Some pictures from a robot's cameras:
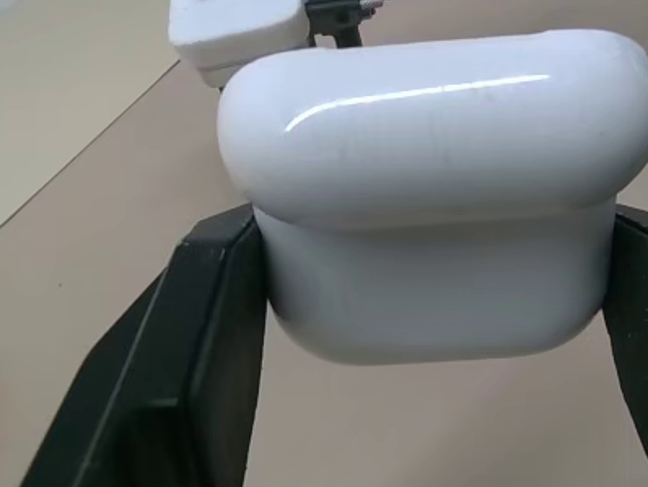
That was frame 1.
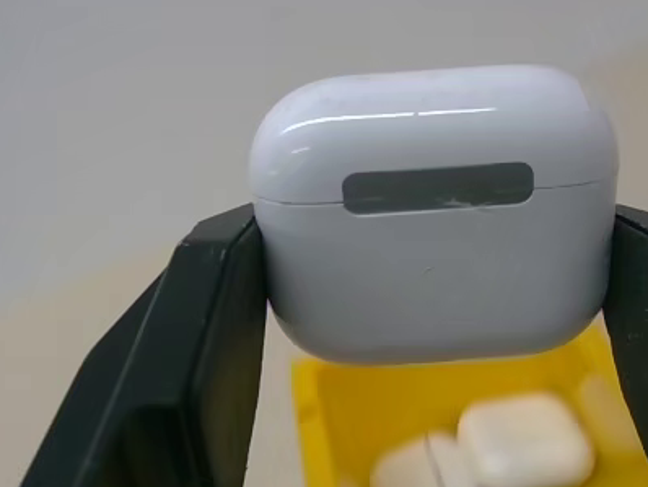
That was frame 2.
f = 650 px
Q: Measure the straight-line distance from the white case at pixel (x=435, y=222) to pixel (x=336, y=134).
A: 0.7 in
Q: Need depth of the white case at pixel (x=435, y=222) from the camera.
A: 3.3 in
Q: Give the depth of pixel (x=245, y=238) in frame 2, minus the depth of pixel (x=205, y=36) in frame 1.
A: -4.8 in
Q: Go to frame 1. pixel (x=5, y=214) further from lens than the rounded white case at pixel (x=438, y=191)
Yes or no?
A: Yes
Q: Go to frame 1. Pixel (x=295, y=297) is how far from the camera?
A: 3.6 in
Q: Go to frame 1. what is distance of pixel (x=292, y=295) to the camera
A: 3.6 in
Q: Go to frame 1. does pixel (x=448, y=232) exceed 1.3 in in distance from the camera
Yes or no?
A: Yes
